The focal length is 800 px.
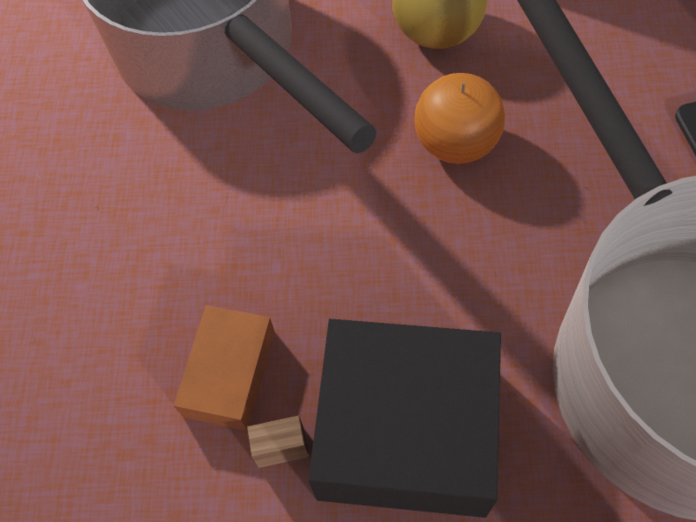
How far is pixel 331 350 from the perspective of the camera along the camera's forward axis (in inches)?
20.48

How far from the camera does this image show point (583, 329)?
0.47 m

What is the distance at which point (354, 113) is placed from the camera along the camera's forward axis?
536 millimetres

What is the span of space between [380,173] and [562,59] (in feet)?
0.59

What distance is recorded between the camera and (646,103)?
676mm

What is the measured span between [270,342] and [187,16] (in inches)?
13.30

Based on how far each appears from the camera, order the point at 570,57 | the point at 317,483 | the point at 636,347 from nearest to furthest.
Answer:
the point at 317,483 → the point at 570,57 → the point at 636,347

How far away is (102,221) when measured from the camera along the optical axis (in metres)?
0.65

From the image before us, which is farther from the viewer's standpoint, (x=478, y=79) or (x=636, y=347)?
(x=478, y=79)

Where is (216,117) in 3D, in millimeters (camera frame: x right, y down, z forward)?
(-114, -124, 691)

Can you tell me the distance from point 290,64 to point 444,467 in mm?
298

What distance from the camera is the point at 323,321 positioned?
60.0cm

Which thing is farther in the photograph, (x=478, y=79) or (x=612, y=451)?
(x=478, y=79)

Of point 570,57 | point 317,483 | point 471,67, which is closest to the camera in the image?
point 317,483

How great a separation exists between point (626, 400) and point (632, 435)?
0.350ft

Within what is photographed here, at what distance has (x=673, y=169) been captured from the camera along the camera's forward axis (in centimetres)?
64.6

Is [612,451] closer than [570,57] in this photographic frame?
Yes

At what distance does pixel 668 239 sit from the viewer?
1.892ft

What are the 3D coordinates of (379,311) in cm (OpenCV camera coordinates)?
(2.4, 3.8, 60.2)

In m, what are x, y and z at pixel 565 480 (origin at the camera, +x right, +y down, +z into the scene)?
(0.147, 0.148, 0.539)

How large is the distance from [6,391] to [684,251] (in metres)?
0.51

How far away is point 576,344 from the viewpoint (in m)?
0.49
